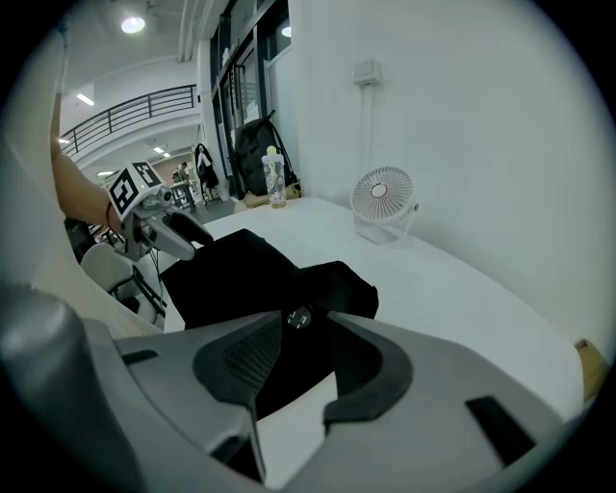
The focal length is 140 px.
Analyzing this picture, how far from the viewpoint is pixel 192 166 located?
3271 millimetres

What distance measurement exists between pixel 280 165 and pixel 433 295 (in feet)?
1.974

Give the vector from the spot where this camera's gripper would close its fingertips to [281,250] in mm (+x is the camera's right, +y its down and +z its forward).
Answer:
(-52, -33, 243)

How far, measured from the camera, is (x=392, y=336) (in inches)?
2.24

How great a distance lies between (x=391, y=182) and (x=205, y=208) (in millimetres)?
4015

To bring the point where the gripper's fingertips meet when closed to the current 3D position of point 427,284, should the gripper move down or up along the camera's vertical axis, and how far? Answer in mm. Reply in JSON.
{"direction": "down", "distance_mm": 27}

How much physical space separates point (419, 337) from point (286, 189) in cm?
76.8

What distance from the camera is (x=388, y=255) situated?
0.306m

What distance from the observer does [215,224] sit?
20.28 inches

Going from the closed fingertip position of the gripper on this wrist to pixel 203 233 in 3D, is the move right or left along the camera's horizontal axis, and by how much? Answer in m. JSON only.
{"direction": "left", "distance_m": 0.196}

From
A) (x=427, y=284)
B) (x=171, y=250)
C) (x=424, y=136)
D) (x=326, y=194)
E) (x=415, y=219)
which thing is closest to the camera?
(x=171, y=250)

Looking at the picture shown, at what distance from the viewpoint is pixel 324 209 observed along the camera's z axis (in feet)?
1.854

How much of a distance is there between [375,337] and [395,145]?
1.716 feet

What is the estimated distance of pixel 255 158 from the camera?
62.3 cm

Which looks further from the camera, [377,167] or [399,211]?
[377,167]

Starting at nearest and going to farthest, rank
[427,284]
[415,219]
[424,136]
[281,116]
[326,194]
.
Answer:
[427,284] < [424,136] < [415,219] < [326,194] < [281,116]

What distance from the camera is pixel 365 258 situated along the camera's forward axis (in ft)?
1.002

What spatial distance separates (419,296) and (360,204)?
0.232 meters

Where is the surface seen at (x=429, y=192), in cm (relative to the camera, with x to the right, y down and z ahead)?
(35.9, -14.7, 33.3)

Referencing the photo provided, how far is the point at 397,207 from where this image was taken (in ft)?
0.871

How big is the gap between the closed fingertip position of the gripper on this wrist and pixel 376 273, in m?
0.215

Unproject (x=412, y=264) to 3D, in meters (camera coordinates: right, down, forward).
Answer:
(0.233, 0.047, 0.275)

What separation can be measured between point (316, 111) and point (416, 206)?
0.590m

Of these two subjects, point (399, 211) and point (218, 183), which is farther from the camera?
point (218, 183)

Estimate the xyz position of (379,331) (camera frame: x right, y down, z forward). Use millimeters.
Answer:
(38, 46, 63)

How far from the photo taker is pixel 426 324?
0.165m

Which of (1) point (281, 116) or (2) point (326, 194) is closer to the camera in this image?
(2) point (326, 194)
